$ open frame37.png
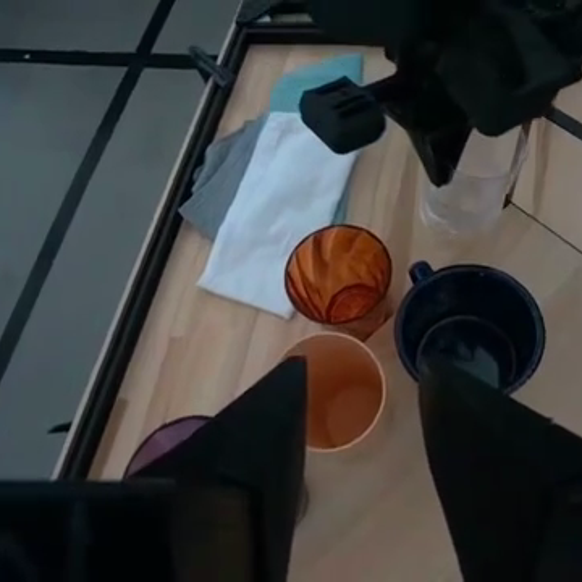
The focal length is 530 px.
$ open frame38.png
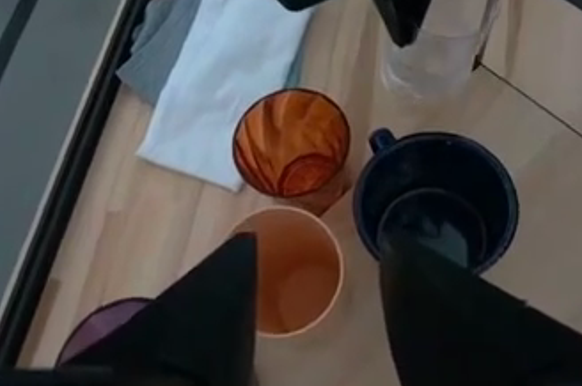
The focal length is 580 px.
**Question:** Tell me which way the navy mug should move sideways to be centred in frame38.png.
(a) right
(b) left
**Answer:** b

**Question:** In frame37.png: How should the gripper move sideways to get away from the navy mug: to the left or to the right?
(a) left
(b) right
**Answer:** a

